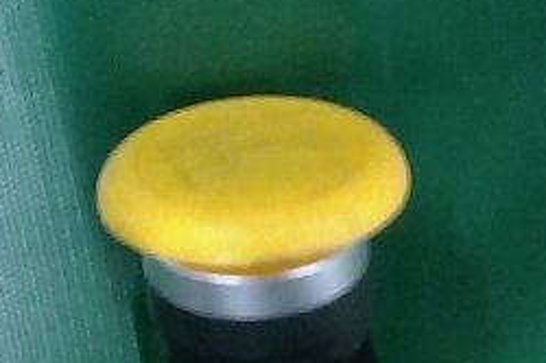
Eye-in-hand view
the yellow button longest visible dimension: 4.1 cm.
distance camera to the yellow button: 13.0 cm.
